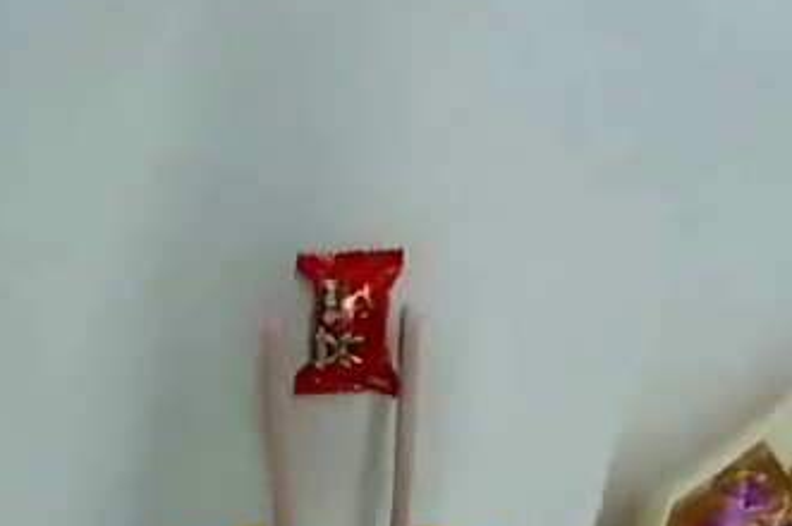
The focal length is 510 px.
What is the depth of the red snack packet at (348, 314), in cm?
15.0
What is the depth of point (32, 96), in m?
0.156
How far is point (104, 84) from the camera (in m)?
0.156
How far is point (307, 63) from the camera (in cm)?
15.8
